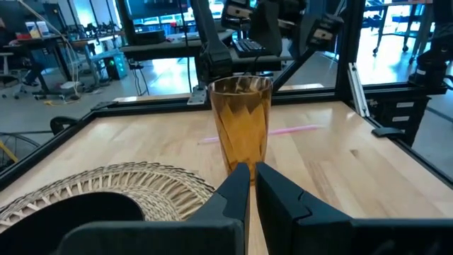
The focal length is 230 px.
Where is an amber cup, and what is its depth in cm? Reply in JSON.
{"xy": [239, 110], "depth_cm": 30.0}
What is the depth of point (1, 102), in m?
3.925
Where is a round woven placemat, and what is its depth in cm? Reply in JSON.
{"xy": [165, 188], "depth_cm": 36.7}
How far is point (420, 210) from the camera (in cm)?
29.2
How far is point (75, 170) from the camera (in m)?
0.441
